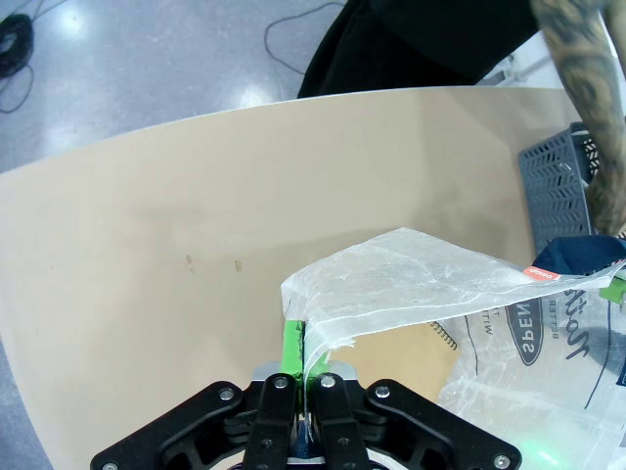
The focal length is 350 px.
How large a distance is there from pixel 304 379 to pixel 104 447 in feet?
1.494

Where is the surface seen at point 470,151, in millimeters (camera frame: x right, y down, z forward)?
(230, -129, 472)

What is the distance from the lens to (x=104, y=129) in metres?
1.267

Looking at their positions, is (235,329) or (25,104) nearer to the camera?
(235,329)

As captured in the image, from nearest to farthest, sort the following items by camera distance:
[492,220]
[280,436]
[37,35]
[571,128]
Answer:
[280,436]
[571,128]
[492,220]
[37,35]

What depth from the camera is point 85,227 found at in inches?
14.98

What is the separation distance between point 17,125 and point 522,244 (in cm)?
194.2

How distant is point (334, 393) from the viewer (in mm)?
102

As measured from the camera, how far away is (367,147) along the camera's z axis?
0.444 meters

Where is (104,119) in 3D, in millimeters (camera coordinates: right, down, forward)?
(-883, -507, 1268)

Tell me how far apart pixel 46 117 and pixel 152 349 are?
4.863 feet

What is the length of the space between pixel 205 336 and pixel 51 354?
0.226 metres

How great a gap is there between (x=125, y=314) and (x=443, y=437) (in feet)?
1.333

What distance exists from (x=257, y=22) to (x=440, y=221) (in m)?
1.394

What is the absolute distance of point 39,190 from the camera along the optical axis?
0.368m

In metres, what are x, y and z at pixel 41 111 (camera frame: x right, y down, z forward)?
(-1.249, -0.593, 1.222)

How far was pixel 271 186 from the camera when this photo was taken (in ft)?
1.385

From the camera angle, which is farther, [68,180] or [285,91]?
[285,91]

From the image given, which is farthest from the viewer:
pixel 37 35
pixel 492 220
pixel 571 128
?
pixel 37 35

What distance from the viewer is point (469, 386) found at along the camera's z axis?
0.372 metres

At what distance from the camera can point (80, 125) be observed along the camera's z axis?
49.33 inches

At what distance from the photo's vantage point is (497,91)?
19.17 inches
